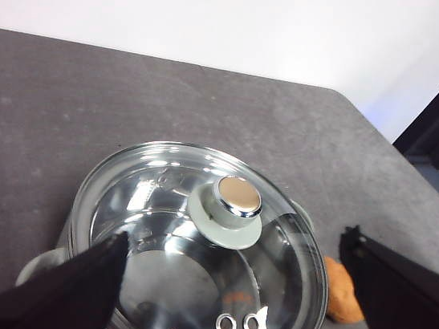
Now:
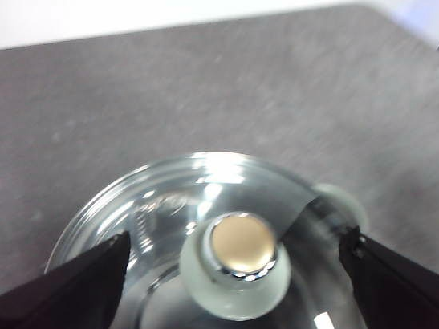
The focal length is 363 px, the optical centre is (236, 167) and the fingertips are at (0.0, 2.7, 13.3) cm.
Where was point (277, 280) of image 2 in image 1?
[253, 230]
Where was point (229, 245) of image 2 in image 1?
[230, 193]
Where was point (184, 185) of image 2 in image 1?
[187, 167]
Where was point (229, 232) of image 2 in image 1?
[231, 185]
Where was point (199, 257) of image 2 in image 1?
[203, 203]
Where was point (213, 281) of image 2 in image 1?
[210, 217]
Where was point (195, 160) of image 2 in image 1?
[200, 151]
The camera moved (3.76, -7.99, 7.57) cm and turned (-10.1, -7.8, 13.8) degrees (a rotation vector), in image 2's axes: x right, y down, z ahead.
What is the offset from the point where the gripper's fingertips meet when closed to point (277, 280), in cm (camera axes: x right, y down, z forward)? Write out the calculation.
Same point in image 1: (253, 230)
Lens distortion: small
Corrected for the turn = (253, 230) rotated by (10.1, 7.8, -13.8) degrees = (309, 155)
Parallax in y = 155 − 280 = -125 px
Pixels from centre = 155 − 167 = -12 px
Depth = (focal length × move down − pixels from centre × move ahead) ÷ parallax = (363 × (-7.99) − (-12) × 7.57) ÷ (-125) = (-2900.37 − (-90.84)) ÷ (-125) = -2809.53 ÷ (-125) = 22.5 cm
Right of the camera = (x − centre x) × depth ÷ focal length = (277 − 236) × 22.5 ÷ 363 = 2.5 cm
Down from the camera = (y − centre y) × depth ÷ focal length = (280 − 167) × 22.5 ÷ 363 = 7.0 cm
Offset = (right, down, depth) − fingertips = (2.5, 7.0, 22.5) − (0.0, 2.7, 13.3) = (2.5, 4.3, 9.2) cm
Between the fingers? no
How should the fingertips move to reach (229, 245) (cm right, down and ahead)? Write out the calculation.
Same point in image 1: (230, 193)
Lens distortion: small
Corrected for the turn = (230, 193) rotated by (10.1, 7.8, -13.8) degrees = (278, 124)
Parallax in y = 124 − 245 = -121 px
Pixels from centre = 124 − 167 = -43 px
Depth = (focal length × move down − pixels from centre × move ahead) ÷ parallax = (363 × (-7.99) − (-43) × 7.57) ÷ (-121) = (-2900.37 − (-325.51)) ÷ (-121) = -2574.86 ÷ (-121) = 21.3 cm
Right of the camera = (x − centre x) × depth ÷ focal length = (229 − 236) × 21.3 ÷ 363 = -0.4 cm
Down from the camera = (y − centre y) × depth ÷ focal length = (245 − 167) × 21.3 ÷ 363 = 4.6 cm
Offset = (right, down, depth) − fingertips = (-0.4, 4.6, 21.3) − (0.0, 2.7, 13.3) = (-0.4, 1.9, 8.0) cm
Between the fingers? no
